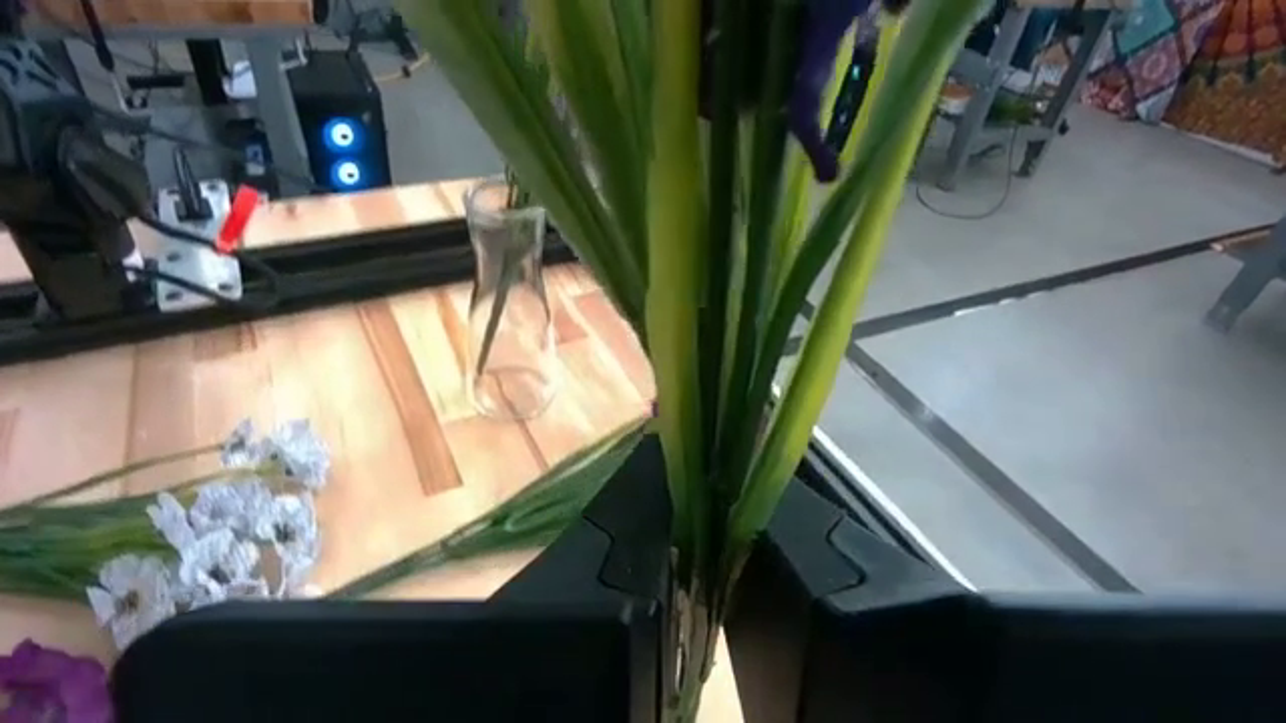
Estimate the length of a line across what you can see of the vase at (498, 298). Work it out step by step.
Real size ≈ 4.4 cm
Edge pixels: (470, 299), (544, 298)
Apparent size = √((544 − 470)² + (299 − 298)²) = 74 px
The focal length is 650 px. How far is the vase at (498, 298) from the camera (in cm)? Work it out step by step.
Distance = focal length × real size / apparent size = 650 × 4.4 / 74 = 38.6 cm
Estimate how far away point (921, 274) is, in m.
2.371
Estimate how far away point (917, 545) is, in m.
0.350
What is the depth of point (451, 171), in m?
2.655
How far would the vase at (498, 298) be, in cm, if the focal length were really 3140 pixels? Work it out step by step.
Distance = focal length × real size / apparent size = 3140 × 4.4 / 74 = 186.7 cm
